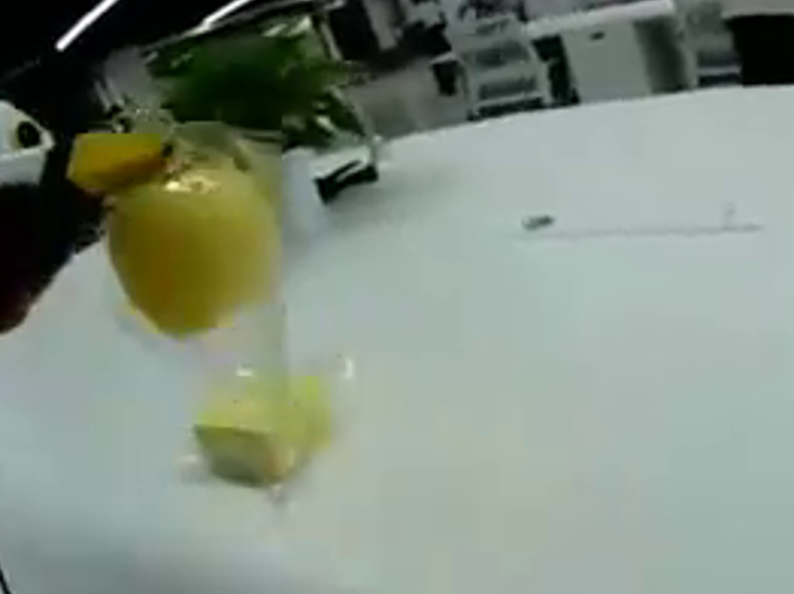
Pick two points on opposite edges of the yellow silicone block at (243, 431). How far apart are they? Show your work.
True size ≈ 10.0 cm
Endpoints: (195, 431), (328, 431)
Apparent size = 328 - 195 = 133 px
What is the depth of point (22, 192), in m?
0.274
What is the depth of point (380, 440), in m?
0.437
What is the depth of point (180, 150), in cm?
27.1
